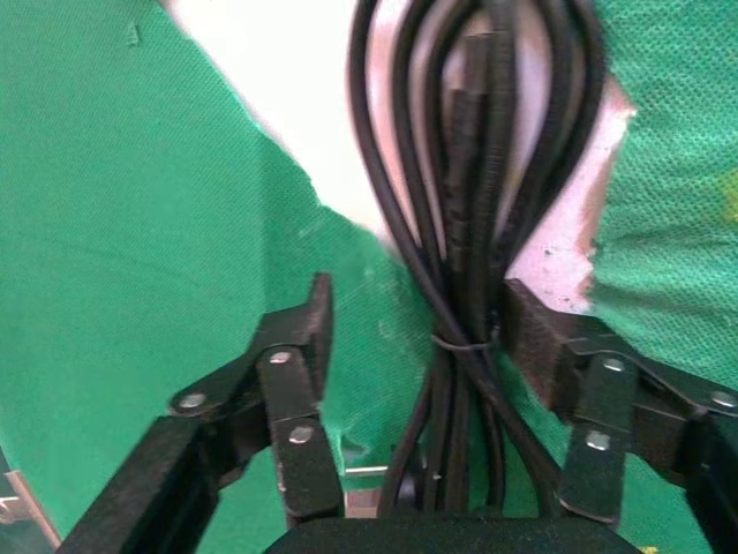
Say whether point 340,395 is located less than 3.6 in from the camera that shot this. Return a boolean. false
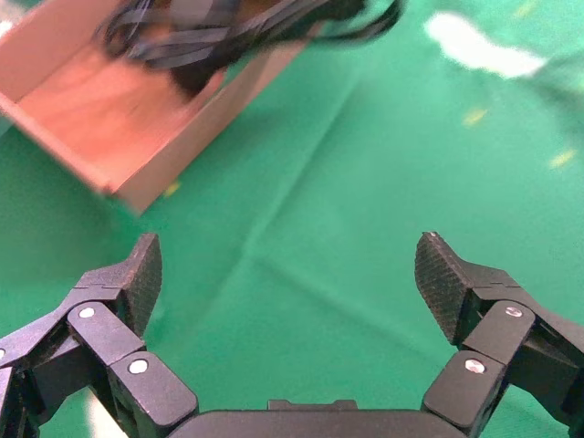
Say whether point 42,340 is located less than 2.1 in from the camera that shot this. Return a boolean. false
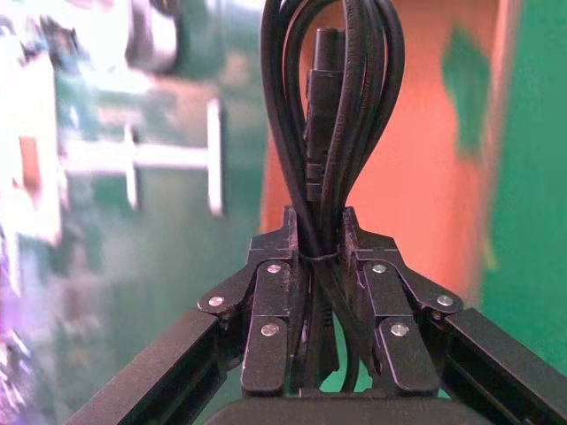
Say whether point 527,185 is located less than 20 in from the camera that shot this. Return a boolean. true
